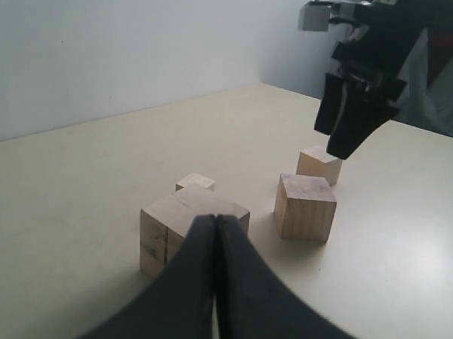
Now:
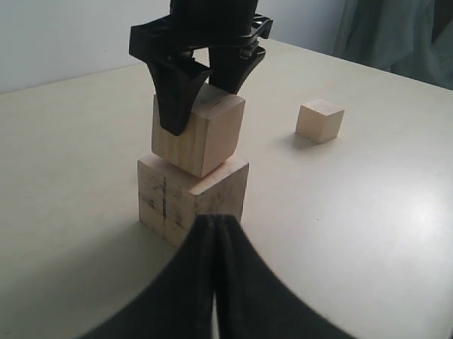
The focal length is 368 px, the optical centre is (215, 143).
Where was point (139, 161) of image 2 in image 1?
[142, 210]
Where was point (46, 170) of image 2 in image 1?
[49, 218]
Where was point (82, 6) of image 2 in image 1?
[90, 57]
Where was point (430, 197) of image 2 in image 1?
[430, 246]
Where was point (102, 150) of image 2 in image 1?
[105, 196]
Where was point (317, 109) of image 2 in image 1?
[316, 156]
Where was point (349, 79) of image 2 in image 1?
hidden
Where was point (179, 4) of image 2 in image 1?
moved
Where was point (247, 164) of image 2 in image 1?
[247, 213]
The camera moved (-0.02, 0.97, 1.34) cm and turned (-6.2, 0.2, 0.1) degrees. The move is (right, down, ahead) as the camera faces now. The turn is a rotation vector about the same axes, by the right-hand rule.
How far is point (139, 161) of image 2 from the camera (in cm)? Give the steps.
Same point in image 1: (142, 210)
Lens distortion: small
Without the rotation = (142, 210) rotated by (6.2, -0.2, -0.1) degrees = (142, 170)
Disparity in y = 170 − 161 = 9 px, too small to triangulate
Estimated depth ≈ 36.0 cm
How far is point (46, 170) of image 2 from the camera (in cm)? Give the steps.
Same point in image 1: (49, 218)
Lens distortion: small
Without the rotation = (49, 218) rotated by (6.2, -0.2, -0.1) degrees = (50, 178)
Disparity in y = 178 − 170 = 8 px, too small to triangulate
Estimated depth ≈ 46.9 cm
